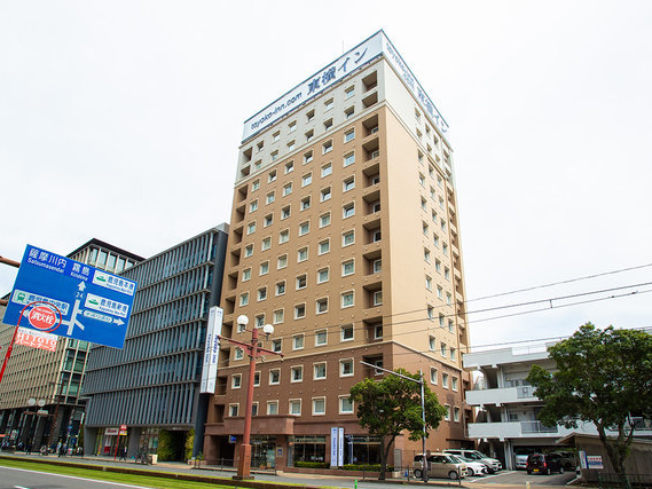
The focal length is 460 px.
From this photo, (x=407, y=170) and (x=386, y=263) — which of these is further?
(x=407, y=170)

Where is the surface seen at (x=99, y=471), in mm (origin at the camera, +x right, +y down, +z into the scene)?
(-13724, 13721, 27943)

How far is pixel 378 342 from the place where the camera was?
39.0 m

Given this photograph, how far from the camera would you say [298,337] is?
45573 mm

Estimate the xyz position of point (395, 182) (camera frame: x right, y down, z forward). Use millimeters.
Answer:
(6974, -6180, 46027)

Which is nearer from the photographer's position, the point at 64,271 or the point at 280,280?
the point at 64,271

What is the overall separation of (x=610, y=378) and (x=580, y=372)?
1560 mm

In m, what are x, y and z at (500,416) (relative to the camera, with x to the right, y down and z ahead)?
(19.06, 18.79, 50.36)

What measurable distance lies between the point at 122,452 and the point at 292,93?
179 feet

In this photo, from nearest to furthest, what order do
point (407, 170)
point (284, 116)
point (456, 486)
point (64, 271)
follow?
1. point (64, 271)
2. point (456, 486)
3. point (407, 170)
4. point (284, 116)

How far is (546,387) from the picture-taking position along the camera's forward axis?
28464 millimetres

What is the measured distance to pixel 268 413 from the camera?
4500 cm

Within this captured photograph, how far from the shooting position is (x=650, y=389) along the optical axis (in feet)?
81.7

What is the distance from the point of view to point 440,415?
32.8 metres

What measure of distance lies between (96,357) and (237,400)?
127 ft

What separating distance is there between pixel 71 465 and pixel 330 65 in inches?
1961

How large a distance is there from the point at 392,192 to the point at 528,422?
25.1 m

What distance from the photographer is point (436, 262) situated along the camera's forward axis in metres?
51.1

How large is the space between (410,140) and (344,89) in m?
10.1

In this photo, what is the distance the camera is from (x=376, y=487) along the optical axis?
25661 mm

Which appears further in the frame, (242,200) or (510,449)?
(242,200)

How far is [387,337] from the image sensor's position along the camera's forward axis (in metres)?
38.5

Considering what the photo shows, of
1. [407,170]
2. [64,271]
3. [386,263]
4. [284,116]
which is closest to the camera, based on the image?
[64,271]
